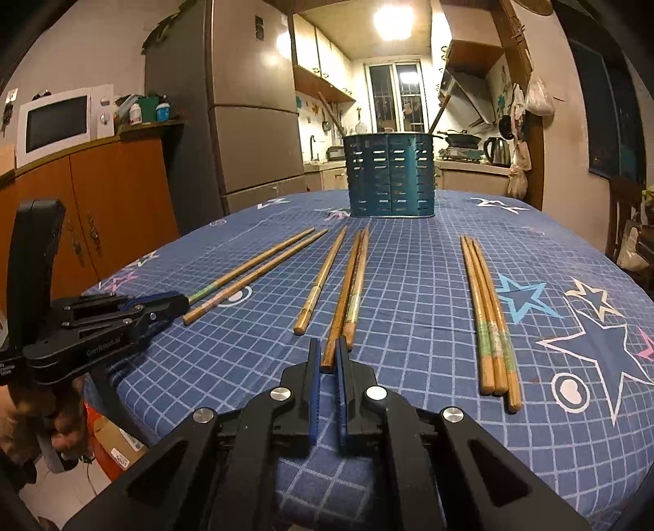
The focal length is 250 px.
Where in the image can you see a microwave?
[57,123]

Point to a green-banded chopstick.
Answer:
[262, 259]

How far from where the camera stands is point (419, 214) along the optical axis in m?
0.38

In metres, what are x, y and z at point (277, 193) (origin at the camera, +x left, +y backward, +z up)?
(0.217, -1.070, 0.378)

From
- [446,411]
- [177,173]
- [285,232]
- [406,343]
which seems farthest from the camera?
[177,173]

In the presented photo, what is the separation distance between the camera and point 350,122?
295.6 centimetres

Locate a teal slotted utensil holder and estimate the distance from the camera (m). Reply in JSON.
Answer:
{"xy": [389, 175], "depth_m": 0.367}

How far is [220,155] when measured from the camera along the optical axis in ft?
2.51

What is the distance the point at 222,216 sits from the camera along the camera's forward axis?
88.5 centimetres

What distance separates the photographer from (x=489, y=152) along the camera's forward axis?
4.180ft

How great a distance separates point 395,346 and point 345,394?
0.200 ft

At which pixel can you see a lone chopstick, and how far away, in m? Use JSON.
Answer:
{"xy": [320, 281], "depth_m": 0.207}

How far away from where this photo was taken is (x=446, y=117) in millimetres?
2472

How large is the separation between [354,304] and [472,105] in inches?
88.86

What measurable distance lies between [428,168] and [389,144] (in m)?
0.07

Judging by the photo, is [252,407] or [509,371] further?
[509,371]

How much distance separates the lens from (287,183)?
1.13 meters

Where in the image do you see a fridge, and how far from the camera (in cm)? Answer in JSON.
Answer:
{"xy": [253, 123], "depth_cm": 85.7}

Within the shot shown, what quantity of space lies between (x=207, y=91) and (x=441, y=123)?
9.939 ft

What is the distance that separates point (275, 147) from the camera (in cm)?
101.2

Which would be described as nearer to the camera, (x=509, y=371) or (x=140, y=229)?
(x=509, y=371)

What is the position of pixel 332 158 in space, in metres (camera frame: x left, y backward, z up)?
(-0.078, -2.935, 1.517)

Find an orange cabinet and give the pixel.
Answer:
(102,196)
